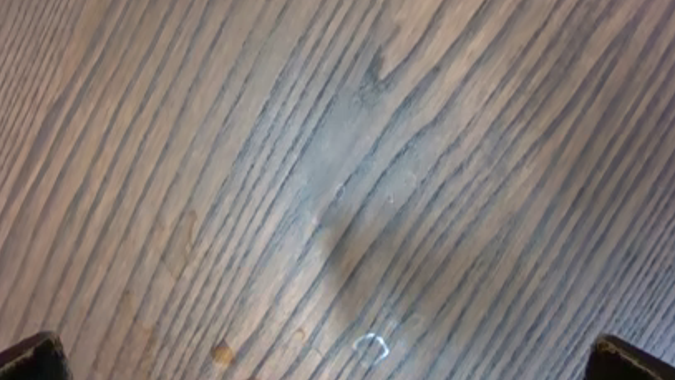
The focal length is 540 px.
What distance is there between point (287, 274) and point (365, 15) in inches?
4.04

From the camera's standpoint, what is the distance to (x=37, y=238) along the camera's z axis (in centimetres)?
23.7

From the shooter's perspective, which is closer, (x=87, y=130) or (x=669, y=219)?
(x=669, y=219)

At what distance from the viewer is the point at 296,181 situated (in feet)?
0.681

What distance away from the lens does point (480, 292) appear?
19.3 centimetres

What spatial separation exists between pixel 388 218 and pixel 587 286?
71mm

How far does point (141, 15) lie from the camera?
22.1cm

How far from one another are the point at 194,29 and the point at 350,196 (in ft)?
0.307

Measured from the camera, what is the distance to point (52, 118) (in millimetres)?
233

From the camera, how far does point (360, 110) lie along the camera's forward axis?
0.200 metres

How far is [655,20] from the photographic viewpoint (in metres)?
0.176

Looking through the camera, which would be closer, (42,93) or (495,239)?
(495,239)

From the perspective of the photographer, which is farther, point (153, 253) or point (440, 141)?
point (153, 253)

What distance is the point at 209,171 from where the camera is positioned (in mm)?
216

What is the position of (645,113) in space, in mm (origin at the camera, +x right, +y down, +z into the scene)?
(102, -25, 178)

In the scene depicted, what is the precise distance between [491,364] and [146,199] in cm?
14.9

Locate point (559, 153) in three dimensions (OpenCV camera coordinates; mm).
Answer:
(76, -13, 185)

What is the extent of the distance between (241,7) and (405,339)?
142 mm

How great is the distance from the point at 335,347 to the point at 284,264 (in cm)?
3.7

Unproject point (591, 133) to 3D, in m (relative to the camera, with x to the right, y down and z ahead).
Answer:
(0.085, -0.019, 0.182)

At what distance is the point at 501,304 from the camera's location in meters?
0.191
